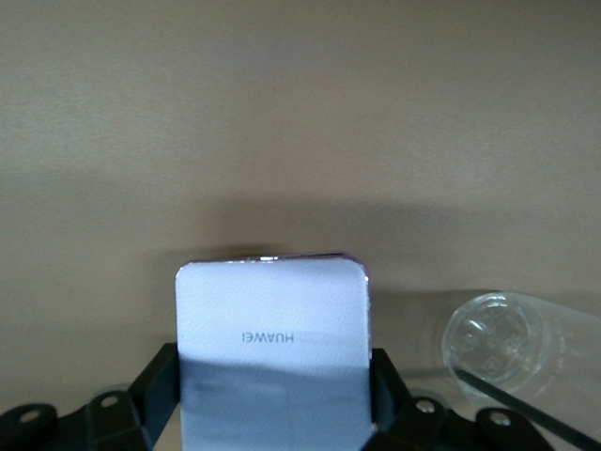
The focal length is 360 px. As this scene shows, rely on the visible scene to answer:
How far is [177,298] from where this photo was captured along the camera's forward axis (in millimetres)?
139

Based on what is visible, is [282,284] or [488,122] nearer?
[282,284]

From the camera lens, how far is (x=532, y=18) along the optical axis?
18.5 centimetres

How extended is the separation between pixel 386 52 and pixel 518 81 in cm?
7.4

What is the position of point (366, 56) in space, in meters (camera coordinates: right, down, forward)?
(0.031, -0.083, 0.176)

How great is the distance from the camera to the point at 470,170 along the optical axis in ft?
0.63

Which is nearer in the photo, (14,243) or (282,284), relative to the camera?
(282,284)

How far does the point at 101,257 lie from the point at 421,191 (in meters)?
0.16

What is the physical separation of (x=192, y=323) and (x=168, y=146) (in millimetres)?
82

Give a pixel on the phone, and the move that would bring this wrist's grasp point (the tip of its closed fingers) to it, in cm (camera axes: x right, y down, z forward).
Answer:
[272, 324], offset (0.0, -2.4, -2.9)

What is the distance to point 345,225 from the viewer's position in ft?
0.61

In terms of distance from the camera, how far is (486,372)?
0.21 m

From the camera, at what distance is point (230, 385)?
0.14 m

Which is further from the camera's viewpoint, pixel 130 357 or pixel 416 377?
pixel 416 377

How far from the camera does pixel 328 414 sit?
0.433ft

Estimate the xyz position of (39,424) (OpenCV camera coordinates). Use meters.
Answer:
(-0.072, 0.054, 0.098)

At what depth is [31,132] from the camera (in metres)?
0.16

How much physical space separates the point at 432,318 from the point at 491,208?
68 mm
